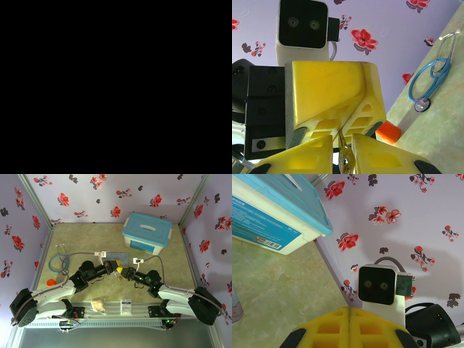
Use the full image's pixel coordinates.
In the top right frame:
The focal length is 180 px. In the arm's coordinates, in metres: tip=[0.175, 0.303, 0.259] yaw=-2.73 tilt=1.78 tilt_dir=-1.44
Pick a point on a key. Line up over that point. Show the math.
Key: at (339, 138)
Where the gripper would land: (341, 142)
Error right in the image ≈ 0.000 m
Error up in the image ≈ 0.003 m
Image right, in the arm's axes = (cos(yaw), sin(yaw)) = (cos(-2.73), sin(-2.73)) = (-0.916, -0.400)
Image up, in the arm's axes = (-sin(yaw), cos(yaw)) = (0.400, -0.916)
Move = error right × image right + error up × image up = 0.000 × (-0.916, -0.400) + 0.003 × (0.400, -0.916) = (0.001, -0.003) m
New position = tip + move = (0.175, 0.303) + (0.001, -0.003) = (0.176, 0.300) m
Length of the move = √(0.001² + (-0.003)²) = 0.003 m
Lined up before moving (within 0.02 m)? 0.003 < 0.02, so yes
